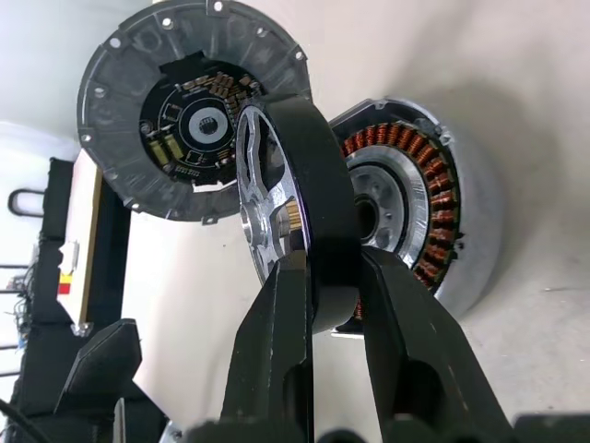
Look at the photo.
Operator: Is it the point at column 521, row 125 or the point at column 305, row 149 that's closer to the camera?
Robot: point at column 305, row 149
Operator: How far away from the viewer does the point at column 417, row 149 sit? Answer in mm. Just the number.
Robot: 130
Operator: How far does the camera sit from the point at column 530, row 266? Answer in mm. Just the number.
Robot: 124
